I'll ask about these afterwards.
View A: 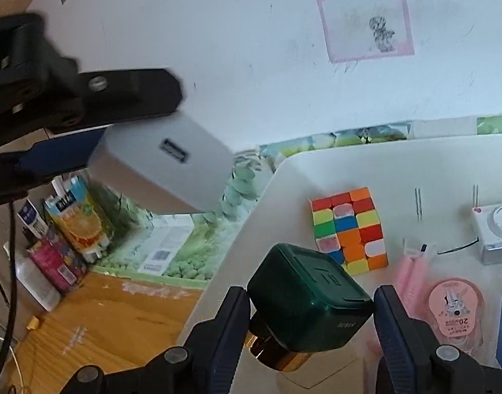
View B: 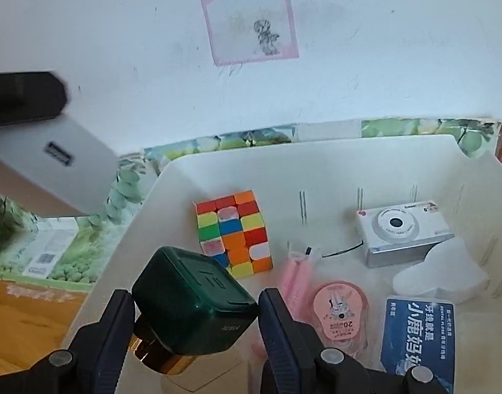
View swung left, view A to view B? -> no
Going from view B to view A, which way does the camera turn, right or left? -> left
